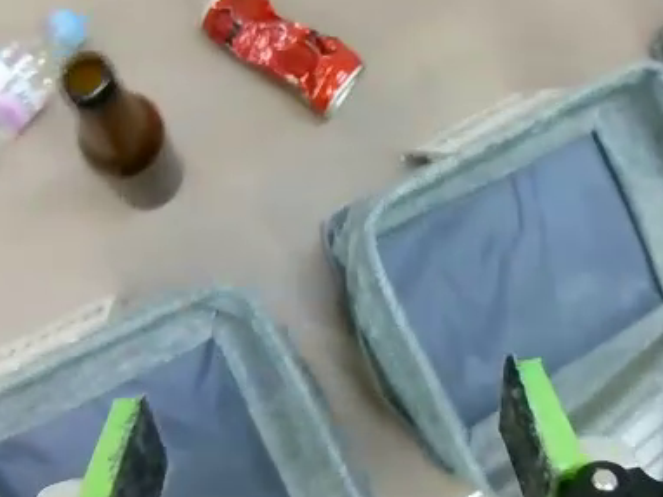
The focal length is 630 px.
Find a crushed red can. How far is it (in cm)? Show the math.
Position in the image: (304, 59)
Endpoints: (264, 71), (298, 23)
Size in pixels = √((298 - 264)² + (71 - 23)²) = 59 px
Real size ≈ 4.4 cm
Distance from the camera = focal length · real size / size in pixels = 630 · 4.4 / 59 = 47.0 cm
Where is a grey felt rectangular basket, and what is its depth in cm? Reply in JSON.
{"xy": [573, 242], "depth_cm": 48.0}
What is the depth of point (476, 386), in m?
0.452
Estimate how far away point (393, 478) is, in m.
0.446
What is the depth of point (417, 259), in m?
0.465
